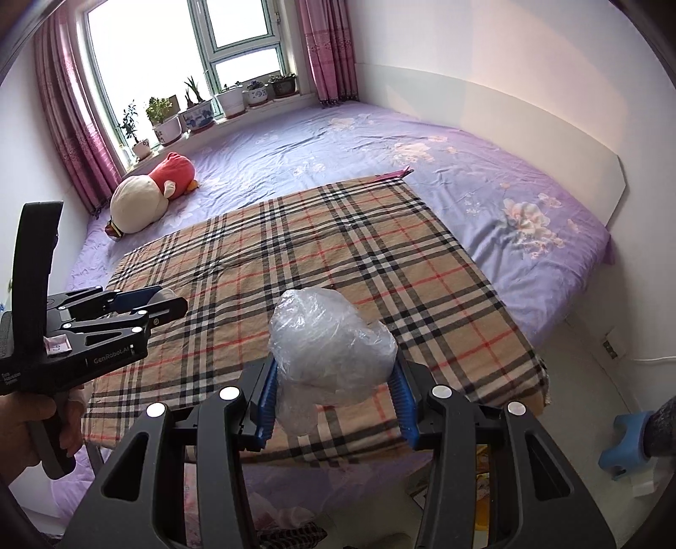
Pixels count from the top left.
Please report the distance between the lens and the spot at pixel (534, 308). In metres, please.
Roughly 0.450 metres.
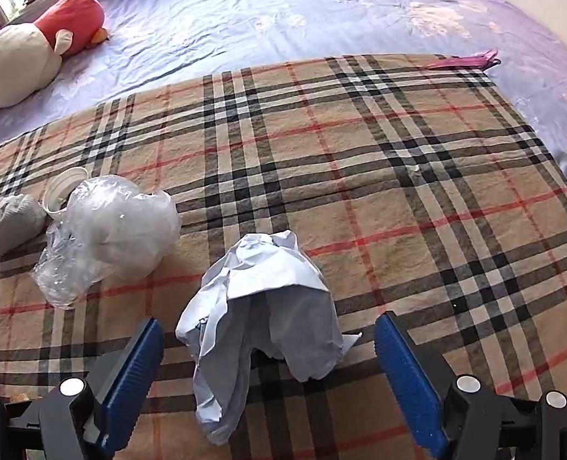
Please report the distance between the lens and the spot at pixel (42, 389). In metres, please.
Roughly 0.122 metres.
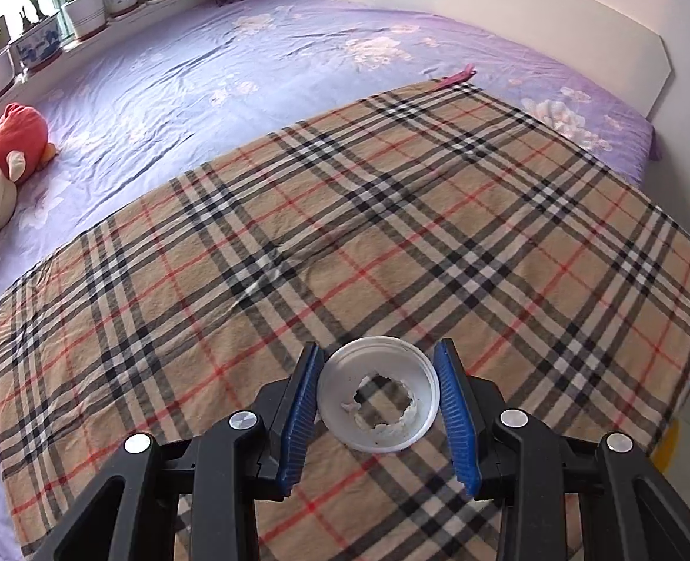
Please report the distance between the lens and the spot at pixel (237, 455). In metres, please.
Roughly 0.069 metres.
